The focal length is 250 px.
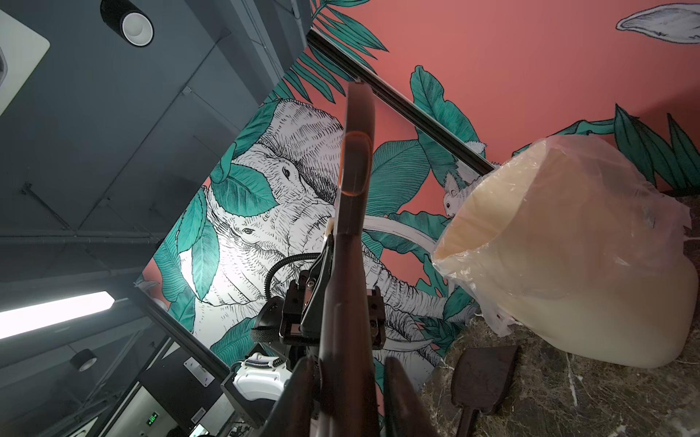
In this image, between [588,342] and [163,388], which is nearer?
[588,342]

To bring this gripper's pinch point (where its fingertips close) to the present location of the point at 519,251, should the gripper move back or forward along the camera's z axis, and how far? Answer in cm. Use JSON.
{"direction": "forward", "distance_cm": 21.4}

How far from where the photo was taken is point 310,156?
2.727 ft

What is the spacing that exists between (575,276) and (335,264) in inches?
13.66

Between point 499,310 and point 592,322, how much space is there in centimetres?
10.9

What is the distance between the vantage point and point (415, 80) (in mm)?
713

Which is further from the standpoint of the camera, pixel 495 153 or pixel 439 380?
pixel 495 153

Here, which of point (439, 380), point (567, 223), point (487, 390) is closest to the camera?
point (567, 223)

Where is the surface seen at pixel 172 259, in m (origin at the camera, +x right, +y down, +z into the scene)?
(-0.595, 0.102, 0.838)

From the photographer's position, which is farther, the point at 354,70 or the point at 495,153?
the point at 354,70

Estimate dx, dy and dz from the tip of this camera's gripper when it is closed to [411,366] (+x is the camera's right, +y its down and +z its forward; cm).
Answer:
(21.1, 37.7, 70.7)

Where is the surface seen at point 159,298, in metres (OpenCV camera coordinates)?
(-0.642, 0.227, 0.839)

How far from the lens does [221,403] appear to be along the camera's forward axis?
2.740ft

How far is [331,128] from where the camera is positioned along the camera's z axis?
2.738ft

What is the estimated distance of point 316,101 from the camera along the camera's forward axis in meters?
0.839

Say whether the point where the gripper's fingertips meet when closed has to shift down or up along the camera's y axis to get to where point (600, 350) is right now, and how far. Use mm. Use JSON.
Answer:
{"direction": "down", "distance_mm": 110}

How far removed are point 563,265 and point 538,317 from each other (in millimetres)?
101

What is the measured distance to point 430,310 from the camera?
0.804 metres

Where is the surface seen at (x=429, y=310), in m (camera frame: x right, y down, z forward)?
(0.269, 0.254, 0.804)

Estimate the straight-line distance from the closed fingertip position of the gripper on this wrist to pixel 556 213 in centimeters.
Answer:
33.4

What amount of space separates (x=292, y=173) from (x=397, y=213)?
37.3 cm

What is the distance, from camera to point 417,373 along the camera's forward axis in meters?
0.801

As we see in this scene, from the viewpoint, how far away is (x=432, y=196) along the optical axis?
0.822 m

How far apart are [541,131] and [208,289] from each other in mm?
1036

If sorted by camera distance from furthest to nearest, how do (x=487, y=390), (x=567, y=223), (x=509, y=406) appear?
(x=487, y=390) → (x=509, y=406) → (x=567, y=223)

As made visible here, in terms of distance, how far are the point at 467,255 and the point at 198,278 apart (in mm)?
840

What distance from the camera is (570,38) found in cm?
39.5
